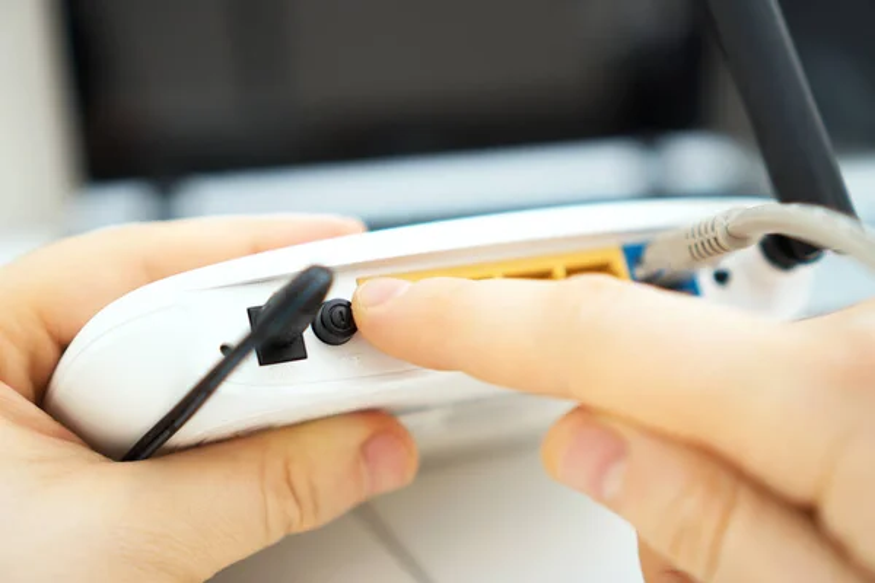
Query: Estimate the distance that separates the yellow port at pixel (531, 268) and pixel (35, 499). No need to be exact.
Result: 11 centimeters
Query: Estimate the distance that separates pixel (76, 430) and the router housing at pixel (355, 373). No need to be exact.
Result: 6 centimeters
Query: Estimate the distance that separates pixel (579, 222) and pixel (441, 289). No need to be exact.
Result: 5 centimeters
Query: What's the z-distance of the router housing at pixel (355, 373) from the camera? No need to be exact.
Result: 23 centimeters
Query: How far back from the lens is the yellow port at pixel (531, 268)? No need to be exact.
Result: 25 centimeters
